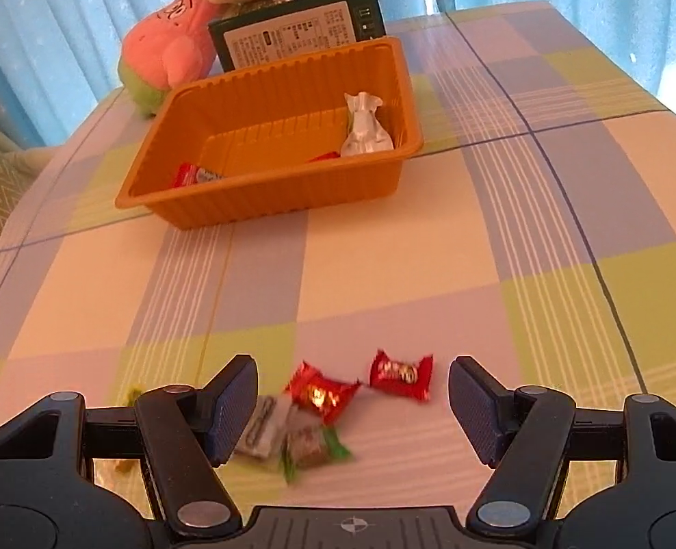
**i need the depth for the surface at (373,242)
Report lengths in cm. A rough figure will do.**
40 cm from the camera.

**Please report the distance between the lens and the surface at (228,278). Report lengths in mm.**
About 415 mm from the camera.

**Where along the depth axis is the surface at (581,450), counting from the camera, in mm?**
About 84 mm.

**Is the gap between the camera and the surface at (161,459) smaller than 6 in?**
yes

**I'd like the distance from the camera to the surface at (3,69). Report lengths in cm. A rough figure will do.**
It's 116 cm away.

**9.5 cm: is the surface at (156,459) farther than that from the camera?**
no

